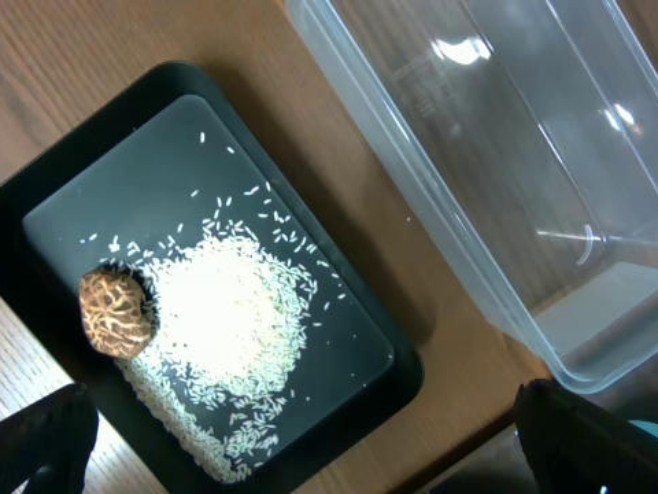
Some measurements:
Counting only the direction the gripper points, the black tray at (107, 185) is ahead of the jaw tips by 0.229 meters.
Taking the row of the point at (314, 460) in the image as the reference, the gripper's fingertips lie above it.
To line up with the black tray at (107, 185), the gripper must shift left.
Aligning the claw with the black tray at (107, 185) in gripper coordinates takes 0.141 meters to the left and 0.026 meters down.
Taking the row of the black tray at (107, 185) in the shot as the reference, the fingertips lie below it.
